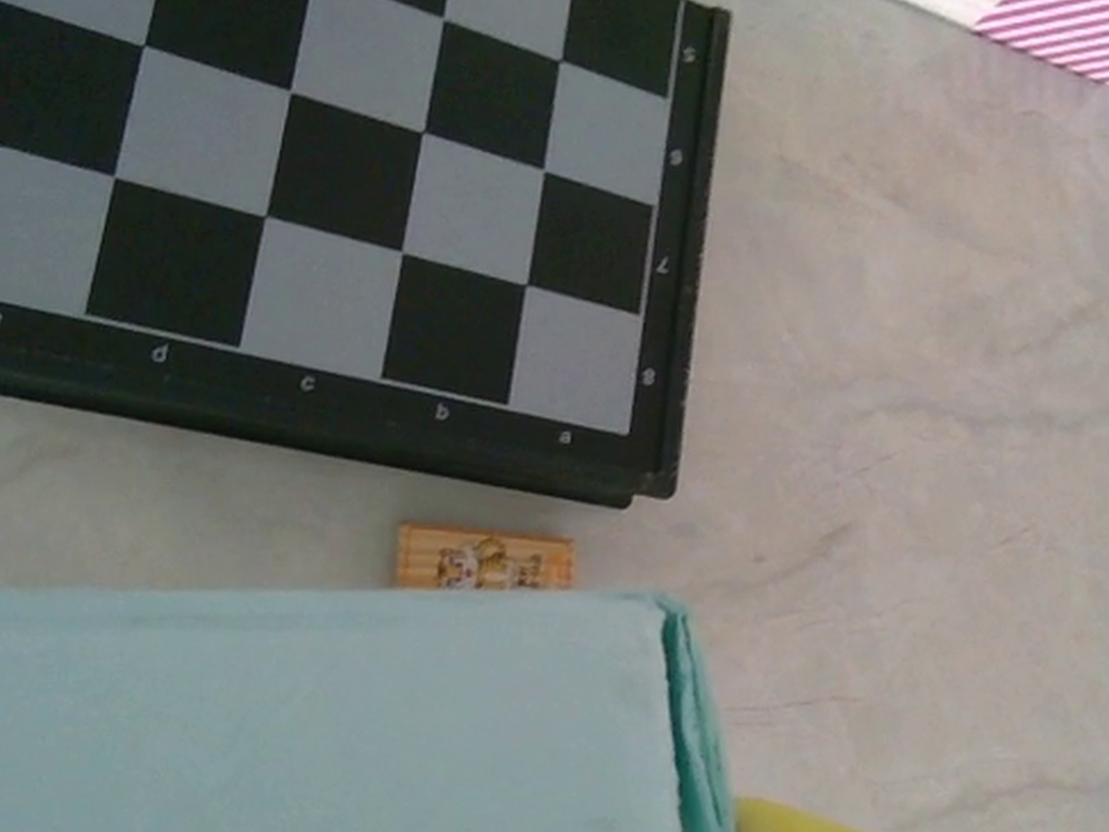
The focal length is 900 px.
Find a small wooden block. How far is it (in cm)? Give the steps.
Location: (485, 560)
Edges: (396, 555), (576, 560)
Size in the image = √((576 − 396)² + (560 − 555)²) = 180 px
Physical size ≈ 6.1 cm
Depth = focal length × physical size / size in the image = 900 × 6.1 / 180 = 30.5 cm
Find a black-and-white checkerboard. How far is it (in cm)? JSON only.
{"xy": [301, 187], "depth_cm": 26.2}
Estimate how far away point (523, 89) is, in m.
0.290
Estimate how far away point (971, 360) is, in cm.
40.2
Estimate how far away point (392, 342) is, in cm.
26.7
